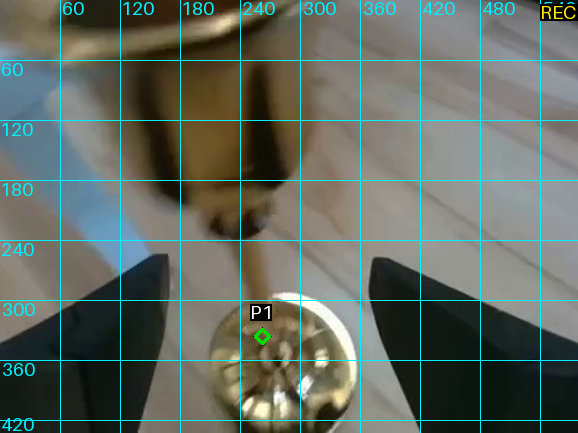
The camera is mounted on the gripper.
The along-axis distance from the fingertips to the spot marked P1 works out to 65 mm.
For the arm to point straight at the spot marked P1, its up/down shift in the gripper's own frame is 70 mm down.
